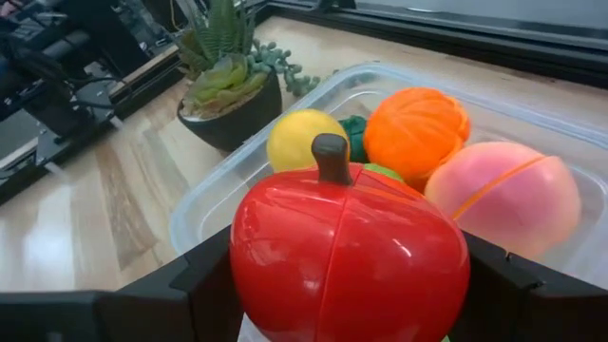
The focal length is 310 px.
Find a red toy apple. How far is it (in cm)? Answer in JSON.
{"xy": [347, 251], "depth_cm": 5.8}
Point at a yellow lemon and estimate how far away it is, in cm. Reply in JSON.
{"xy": [302, 138], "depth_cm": 15.7}
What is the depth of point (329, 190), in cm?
6.8
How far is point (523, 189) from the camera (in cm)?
10.7
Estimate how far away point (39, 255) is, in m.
0.33
